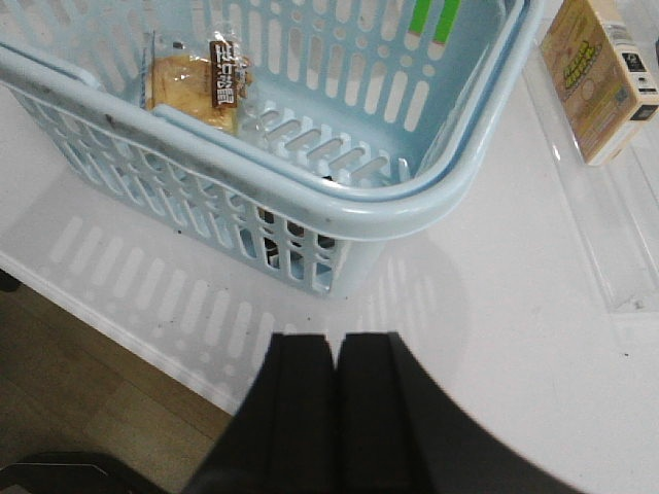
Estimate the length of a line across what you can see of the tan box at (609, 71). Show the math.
Actual size ~ 8.7 cm
Edges: (557, 92), (641, 59)
Size in the image = sqrt((641 - 557)**2 + (92 - 59)**2) = 90 px
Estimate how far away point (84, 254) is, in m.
0.393
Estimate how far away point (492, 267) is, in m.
0.416
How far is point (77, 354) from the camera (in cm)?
111.1
